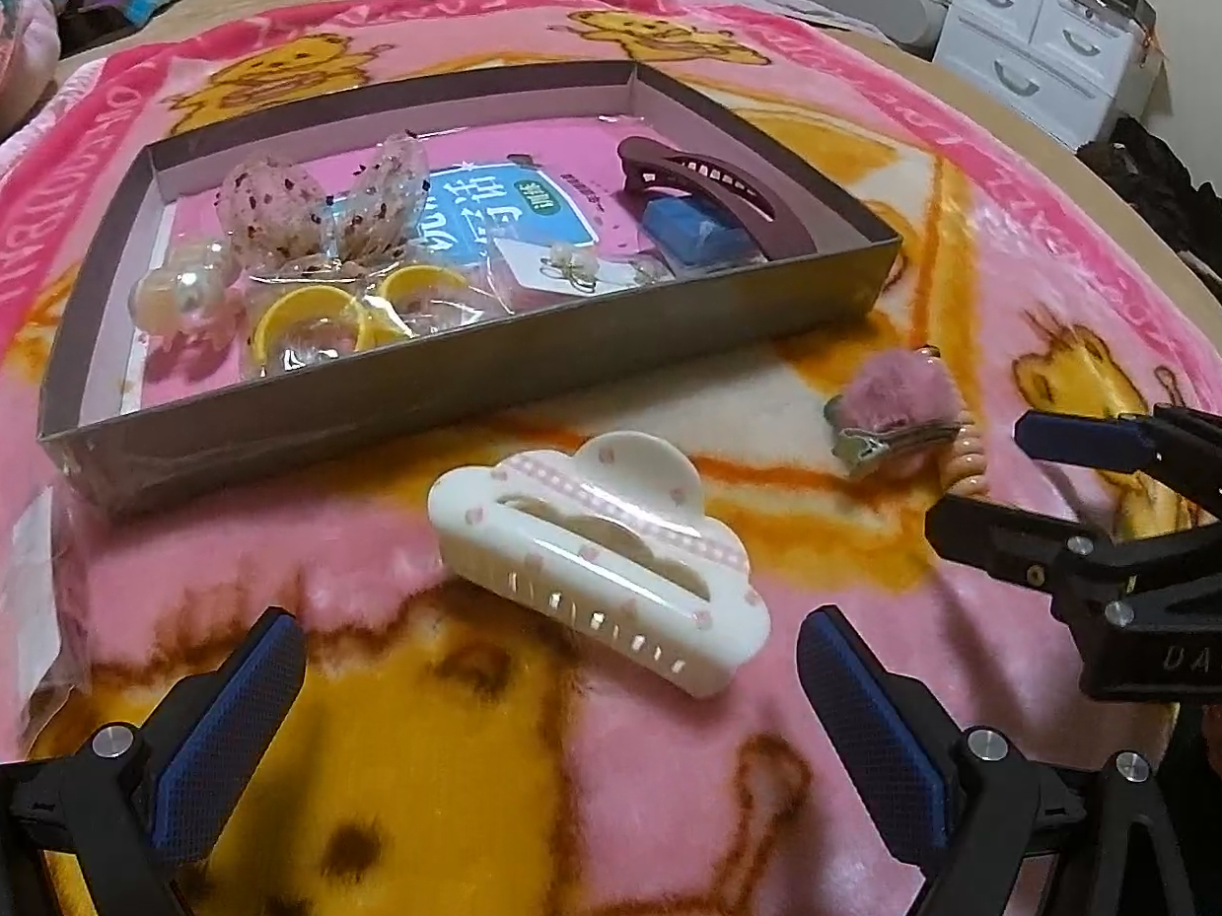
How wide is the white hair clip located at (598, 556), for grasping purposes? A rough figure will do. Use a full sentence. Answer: The breadth of the white hair clip located at (598, 556) is about 0.05 m.
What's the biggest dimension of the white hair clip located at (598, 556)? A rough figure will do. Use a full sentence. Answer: Based on the photo, the length of the white hair clip located at (598, 556) is estimated at 0.07 m.
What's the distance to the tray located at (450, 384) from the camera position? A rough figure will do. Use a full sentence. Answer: The camera sees the tray located at (450, 384) at a depth of 0.17 m.
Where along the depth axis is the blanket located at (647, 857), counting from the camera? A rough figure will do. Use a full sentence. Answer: The blanket located at (647, 857) lies at roughly 0.10 m from the camera.
